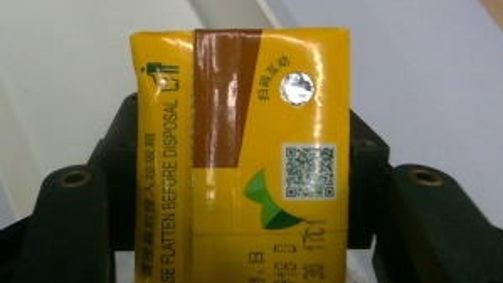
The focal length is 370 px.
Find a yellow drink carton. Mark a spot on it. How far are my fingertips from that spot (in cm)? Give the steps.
Where the fingertips would meet: at (236, 127), depth ≈ 11.2 cm
Yellow drink carton: at (243, 157), depth ≈ 7.3 cm
Forward = object depth - fingertip depth = 7.3 - 11.2 = -3.9 cm
Right of the fingertips ≈ -0.2 cm
Down from the fingertips ≈ 0.4 cm
Distance = √(forward² + right² + down²) = √((-3.9)² + (-0.2)² + 0.4²) = 3.9 cm
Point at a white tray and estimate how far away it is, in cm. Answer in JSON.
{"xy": [19, 12], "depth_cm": 31.3}
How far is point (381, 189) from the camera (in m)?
0.077
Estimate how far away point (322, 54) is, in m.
0.074
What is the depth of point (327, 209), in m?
0.073
